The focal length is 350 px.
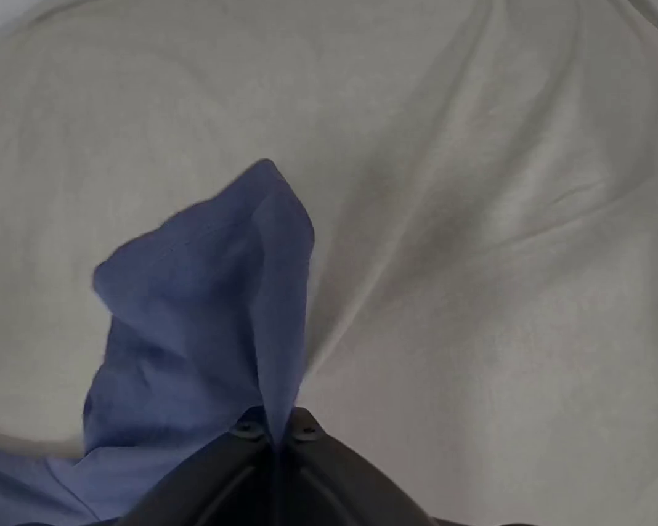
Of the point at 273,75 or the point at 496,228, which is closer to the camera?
the point at 496,228

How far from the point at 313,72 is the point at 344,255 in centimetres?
14.0

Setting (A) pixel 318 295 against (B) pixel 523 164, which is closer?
(A) pixel 318 295

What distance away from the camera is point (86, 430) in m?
0.144

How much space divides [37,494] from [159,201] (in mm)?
204

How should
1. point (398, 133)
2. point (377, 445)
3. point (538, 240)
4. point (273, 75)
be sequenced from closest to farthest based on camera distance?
point (377, 445) < point (538, 240) < point (398, 133) < point (273, 75)

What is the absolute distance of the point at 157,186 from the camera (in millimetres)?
197

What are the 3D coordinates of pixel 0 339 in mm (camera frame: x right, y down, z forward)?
(-221, 55, 163)

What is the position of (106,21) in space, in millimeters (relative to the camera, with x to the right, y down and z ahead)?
(-251, -289, 289)

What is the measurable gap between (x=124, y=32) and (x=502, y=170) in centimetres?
37.6

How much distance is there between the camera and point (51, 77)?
258 mm

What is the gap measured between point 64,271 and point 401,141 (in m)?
0.227

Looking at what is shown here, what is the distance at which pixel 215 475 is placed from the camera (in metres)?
0.070

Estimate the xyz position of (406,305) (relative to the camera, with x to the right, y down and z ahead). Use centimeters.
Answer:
(3.8, 2.1, 16.9)

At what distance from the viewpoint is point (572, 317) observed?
0.164 m

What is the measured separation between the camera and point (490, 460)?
145mm

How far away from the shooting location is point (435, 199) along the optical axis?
7.31 inches

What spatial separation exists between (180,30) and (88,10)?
0.227 m

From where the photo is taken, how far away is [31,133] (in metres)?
0.227

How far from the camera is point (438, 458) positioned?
0.481 ft

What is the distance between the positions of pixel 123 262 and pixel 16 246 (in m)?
0.116

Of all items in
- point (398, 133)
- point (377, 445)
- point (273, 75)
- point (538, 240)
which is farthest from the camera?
point (273, 75)

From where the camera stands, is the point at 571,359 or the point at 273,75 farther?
the point at 273,75
